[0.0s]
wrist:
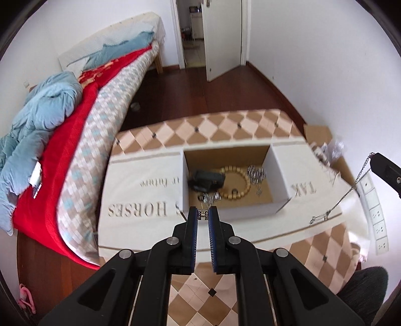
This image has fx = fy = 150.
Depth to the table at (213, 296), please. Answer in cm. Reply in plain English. The camera is 20.3 cm from the table at (213, 296).
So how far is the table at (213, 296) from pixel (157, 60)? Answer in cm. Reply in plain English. Around 224.3 cm.
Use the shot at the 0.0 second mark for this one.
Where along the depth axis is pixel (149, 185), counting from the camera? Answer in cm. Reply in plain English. About 33.4 cm.
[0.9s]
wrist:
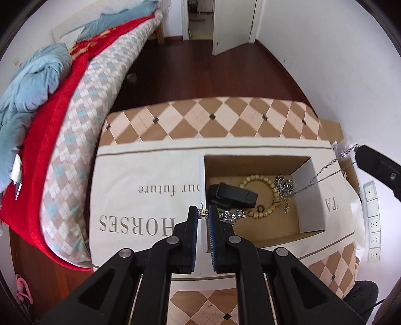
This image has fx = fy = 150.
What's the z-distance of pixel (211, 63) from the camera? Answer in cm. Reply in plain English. Its depth is about 116.7 cm.
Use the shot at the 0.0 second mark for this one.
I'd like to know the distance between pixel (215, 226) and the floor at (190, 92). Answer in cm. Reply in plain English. Best guess: 152.3 cm.
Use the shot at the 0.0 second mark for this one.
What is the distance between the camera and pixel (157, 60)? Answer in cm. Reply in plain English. Maybe 158.3 cm.
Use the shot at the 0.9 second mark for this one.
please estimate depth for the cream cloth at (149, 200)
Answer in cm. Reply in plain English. About 24.6 cm from the camera.
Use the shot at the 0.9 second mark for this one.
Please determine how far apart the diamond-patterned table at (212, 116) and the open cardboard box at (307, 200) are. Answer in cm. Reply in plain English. Just about 24.7 cm.
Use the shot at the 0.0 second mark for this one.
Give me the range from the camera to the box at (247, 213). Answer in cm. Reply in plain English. I'd estimate 24.9 cm.
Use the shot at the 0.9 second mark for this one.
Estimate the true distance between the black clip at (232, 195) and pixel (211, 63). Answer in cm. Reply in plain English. Around 140.4 cm, point to point.
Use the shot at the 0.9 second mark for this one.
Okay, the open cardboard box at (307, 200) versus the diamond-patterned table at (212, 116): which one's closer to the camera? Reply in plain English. It's the open cardboard box.
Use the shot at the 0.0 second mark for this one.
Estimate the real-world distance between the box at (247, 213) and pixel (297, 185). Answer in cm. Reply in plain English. About 15.9 cm apart.
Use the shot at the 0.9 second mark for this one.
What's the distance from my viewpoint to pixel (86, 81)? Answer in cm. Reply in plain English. Its depth is about 35.8 cm.
